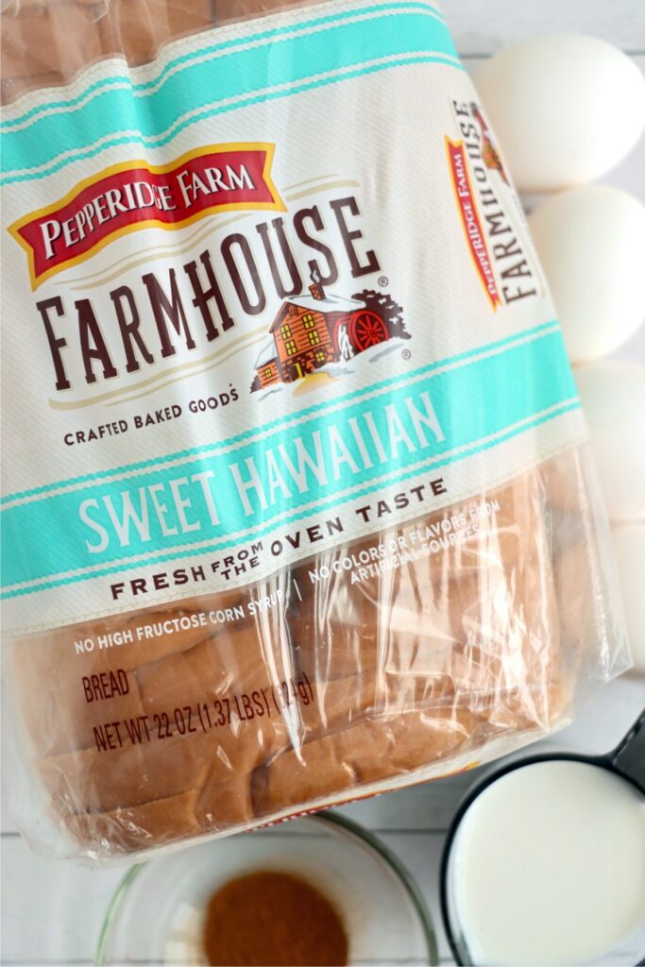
what depth is the loaf of bread near (305, 684) at
Answer:
From the lens, the loaf of bread near (305, 684) is about 301mm away.
